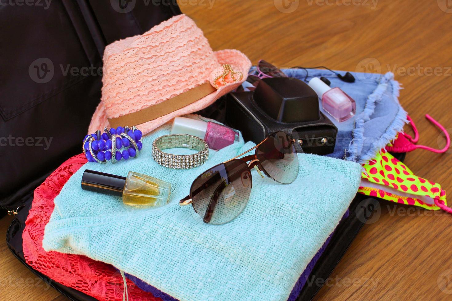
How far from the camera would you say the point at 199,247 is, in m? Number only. 0.569
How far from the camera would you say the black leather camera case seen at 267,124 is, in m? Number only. 0.702
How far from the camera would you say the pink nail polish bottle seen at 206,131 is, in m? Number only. 0.702
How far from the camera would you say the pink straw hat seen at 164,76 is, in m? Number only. 0.706
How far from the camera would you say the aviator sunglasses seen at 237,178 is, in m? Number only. 0.599
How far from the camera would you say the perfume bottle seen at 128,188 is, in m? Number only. 0.599
